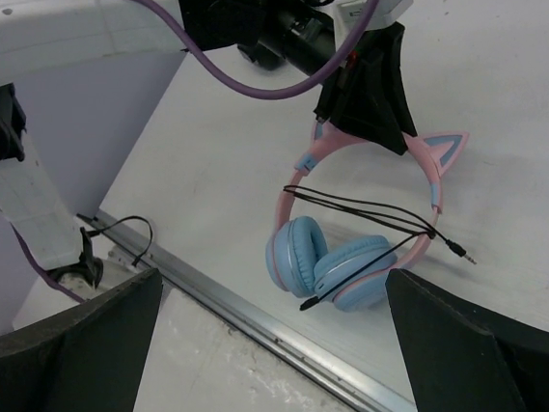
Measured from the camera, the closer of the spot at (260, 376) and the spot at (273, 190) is the spot at (260, 376).
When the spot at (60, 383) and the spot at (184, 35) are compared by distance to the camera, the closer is the spot at (60, 383).
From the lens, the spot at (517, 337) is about 8 centimetres away.
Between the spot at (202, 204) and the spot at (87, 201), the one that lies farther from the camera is the spot at (87, 201).
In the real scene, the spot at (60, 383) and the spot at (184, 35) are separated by 31 centimetres, point to point.
